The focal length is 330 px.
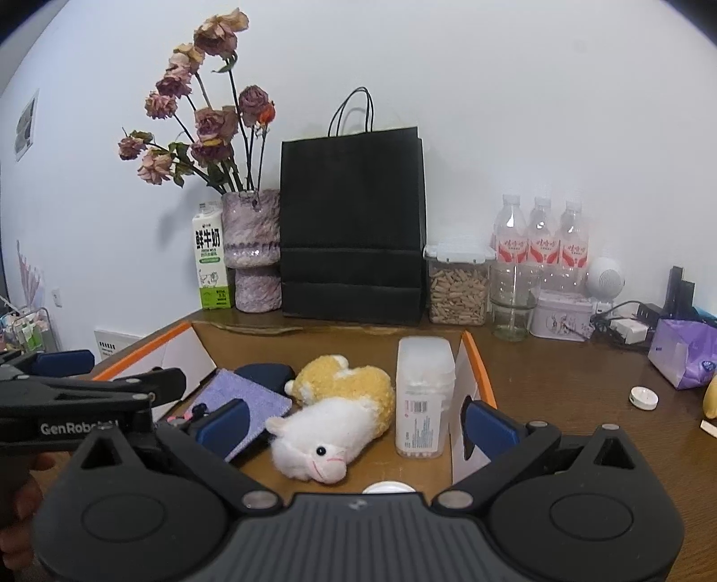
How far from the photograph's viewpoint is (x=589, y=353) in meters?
0.425

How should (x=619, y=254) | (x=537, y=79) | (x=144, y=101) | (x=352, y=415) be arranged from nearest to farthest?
(x=352, y=415)
(x=537, y=79)
(x=619, y=254)
(x=144, y=101)

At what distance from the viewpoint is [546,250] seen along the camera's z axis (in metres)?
0.523

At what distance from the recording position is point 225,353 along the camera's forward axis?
0.395 meters

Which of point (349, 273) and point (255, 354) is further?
point (349, 273)

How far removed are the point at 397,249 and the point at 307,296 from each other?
0.187 metres

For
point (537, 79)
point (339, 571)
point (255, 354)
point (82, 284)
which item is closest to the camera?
point (339, 571)

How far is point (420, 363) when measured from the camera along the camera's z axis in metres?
0.247

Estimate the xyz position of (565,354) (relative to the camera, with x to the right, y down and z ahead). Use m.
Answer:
(0.308, 0.047, 0.429)

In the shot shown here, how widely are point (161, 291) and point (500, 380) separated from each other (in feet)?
3.039

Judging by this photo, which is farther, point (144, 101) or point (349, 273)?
point (144, 101)

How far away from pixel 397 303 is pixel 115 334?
3.549 feet

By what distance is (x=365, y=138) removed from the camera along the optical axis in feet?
1.624

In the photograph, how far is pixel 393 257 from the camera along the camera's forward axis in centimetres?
54.2

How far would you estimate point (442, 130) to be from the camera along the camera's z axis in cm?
54.8

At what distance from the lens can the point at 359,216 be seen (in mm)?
539

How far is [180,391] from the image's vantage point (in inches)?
6.78

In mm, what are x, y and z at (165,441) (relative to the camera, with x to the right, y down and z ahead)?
(-50, 31, 72)

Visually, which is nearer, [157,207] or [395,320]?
[395,320]

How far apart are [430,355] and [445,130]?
0.500 metres

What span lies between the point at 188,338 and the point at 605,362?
1.890ft

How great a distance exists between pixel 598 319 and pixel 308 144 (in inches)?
24.21

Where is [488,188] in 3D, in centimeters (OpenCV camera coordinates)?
(24.4, -25.5, 56.3)
